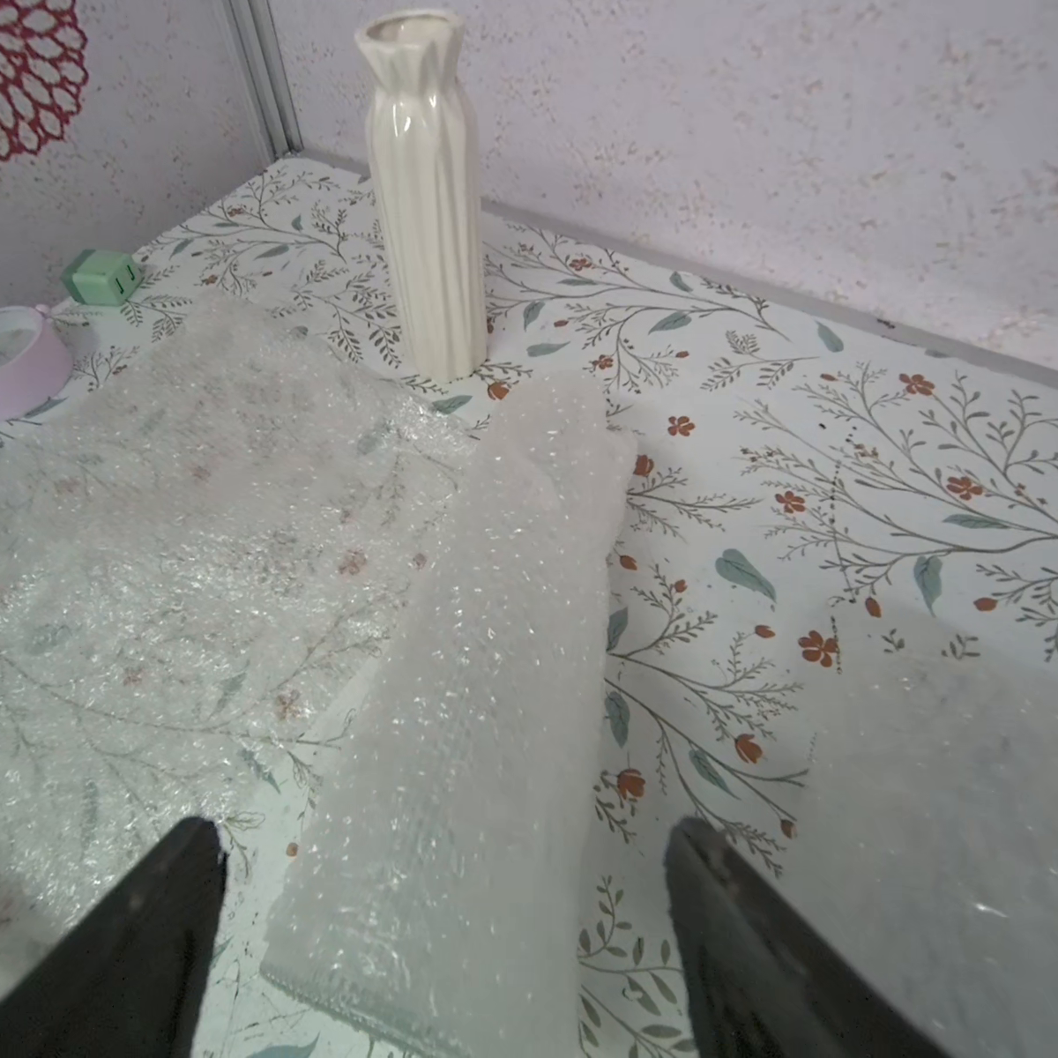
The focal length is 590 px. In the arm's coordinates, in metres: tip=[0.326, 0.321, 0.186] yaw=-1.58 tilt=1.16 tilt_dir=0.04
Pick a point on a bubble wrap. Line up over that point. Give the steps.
Bubble wrap: at (429, 901)
Going straight down, the gripper lands at: (486, 935)
Gap right in the image ≈ -0.015 m
Gap up in the image ≈ 0.007 m
Image right, in the arm's axes = (cos(yaw), sin(yaw)) = (cos(-1.58), sin(-1.58)) = (-0.009, -1.000)
Image up, in the arm's axes = (-sin(yaw), cos(yaw)) = (1.000, -0.009)
Move = gap right · image right + gap up · image up = -0.015 · (-0.009, -1.000) + 0.007 · (1.000, -0.009) = (0.007, 0.015) m
Goal = tip + move = (0.326, 0.321) + (0.007, 0.015) = (0.333, 0.336) m
Length of the move = √(0.007² + 0.015²) = 0.017 m
Already lined up (within 0.02 m)? 0.017 < 0.02, so yes
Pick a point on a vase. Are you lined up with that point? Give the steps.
Vase: at (424, 160)
Going straight down, the gripper lands at: (486, 935)
Gap right in the image ≈ -0.015 m
Gap up in the image ≈ 0.303 m
Image right, in the arm's axes = (cos(yaw), sin(yaw)) = (cos(-1.58), sin(-1.58)) = (-0.009, -1.000)
Image up, in the arm's axes = (-sin(yaw), cos(yaw)) = (1.000, -0.009)
Move = gap right · image right + gap up · image up = -0.015 · (-0.009, -1.000) + 0.303 · (1.000, -0.009) = (0.303, 0.012) m
Goal = tip + move = (0.326, 0.321) + (0.303, 0.012) = (0.629, 0.333) m
Length of the move = √(0.303² + 0.012²) = 0.303 m
Lined up (within 0.02 m)? 0.303 ≥ 0.02, so no
